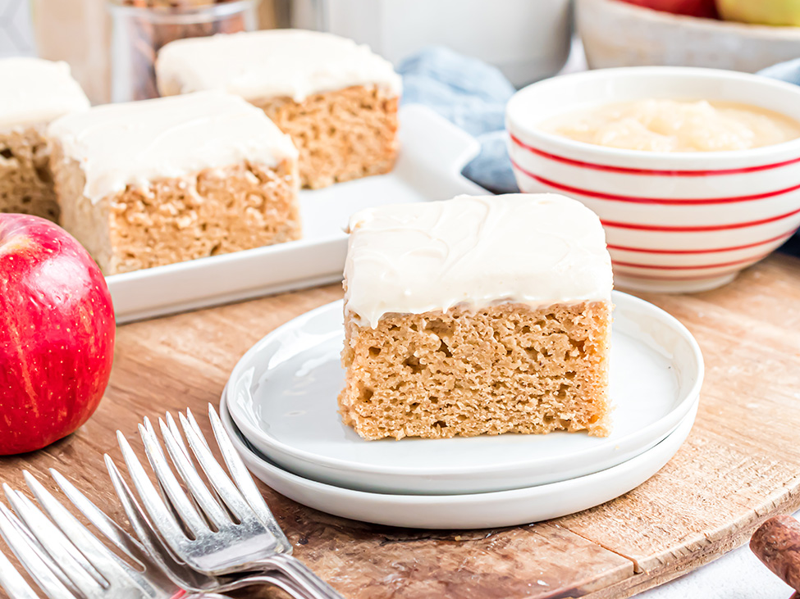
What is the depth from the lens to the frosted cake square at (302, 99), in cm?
81.3
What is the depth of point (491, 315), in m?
0.594
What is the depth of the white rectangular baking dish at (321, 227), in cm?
70.6
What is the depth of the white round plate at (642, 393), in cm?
60.0
